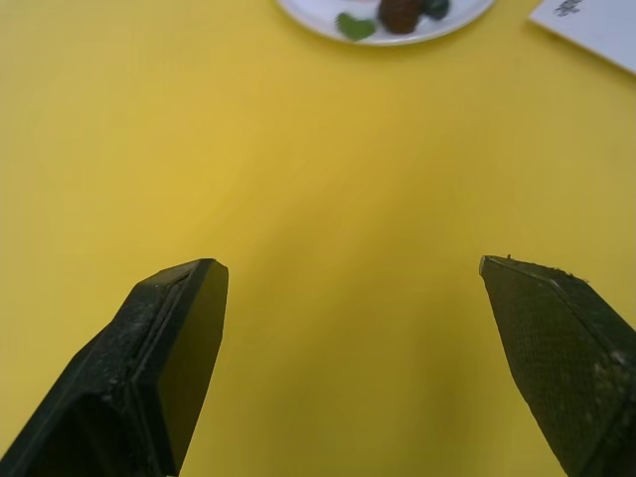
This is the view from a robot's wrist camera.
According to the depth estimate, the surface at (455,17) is 18.7 centimeters from the camera.
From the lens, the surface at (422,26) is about 18.8 centimeters away.
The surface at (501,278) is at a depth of 9.2 centimeters.
